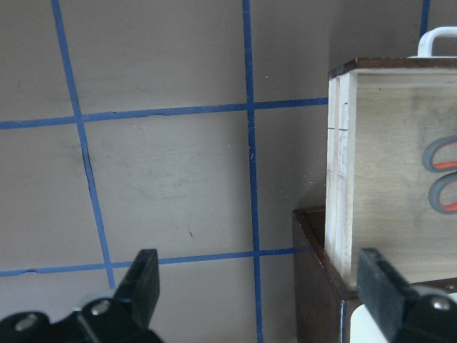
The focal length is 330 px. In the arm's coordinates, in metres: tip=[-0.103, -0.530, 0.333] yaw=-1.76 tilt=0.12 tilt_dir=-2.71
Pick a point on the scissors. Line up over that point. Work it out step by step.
Scissors: pixel (438, 146)
Where the gripper would land: (231, 129)
Error right in the image ≈ 0.235 m
Error up in the image ≈ -0.006 m
Image right, in the arm's axes = (cos(yaw), sin(yaw)) = (cos(-1.76), sin(-1.76)) = (-0.188, -0.982)
Image up, in the arm's axes = (-sin(yaw), cos(yaw)) = (0.982, -0.188)
Move = error right × image right + error up × image up = 0.235 × (-0.188, -0.982) + (-0.006) × (0.982, -0.188) = (-0.050, -0.230) m
Target = tip + move = (-0.103, -0.530) + (-0.050, -0.230) = (-0.153, -0.760) m
Distance to move = √((-0.050)² + (-0.230)²) = 0.235 m
Lined up already (within 0.02 m)? 0.235 ≥ 0.02, so no
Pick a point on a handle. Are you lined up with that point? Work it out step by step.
Handle: pixel (446, 31)
Where the gripper would land: (231, 129)
Error right in the image ≈ 0.207 m
Error up in the image ≈ 0.114 m
Image right, in the arm's axes = (cos(yaw), sin(yaw)) = (cos(-1.76), sin(-1.76)) = (-0.188, -0.982)
Image up, in the arm's axes = (-sin(yaw), cos(yaw)) = (0.982, -0.188)
Move = error right × image right + error up × image up = 0.207 × (-0.188, -0.982) + 0.114 × (0.982, -0.188) = (0.073, -0.225) m
Target = tip + move = (-0.103, -0.530) + (0.073, -0.225) = (-0.030, -0.755) m
Distance to move = √(0.073² + (-0.225)²) = 0.237 m
Lined up (within 0.02 m)? 0.237 ≥ 0.02, so no
